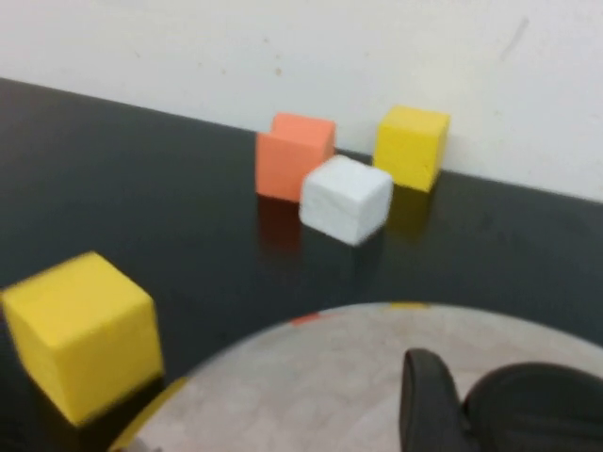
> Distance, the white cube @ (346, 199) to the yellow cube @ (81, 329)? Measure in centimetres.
About 14.6 cm
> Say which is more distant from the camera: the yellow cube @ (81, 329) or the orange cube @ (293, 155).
The orange cube
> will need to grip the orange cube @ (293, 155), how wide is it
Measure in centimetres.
About 3.7 cm
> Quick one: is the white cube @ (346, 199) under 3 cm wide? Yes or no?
No
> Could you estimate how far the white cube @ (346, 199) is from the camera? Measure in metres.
About 0.281 m
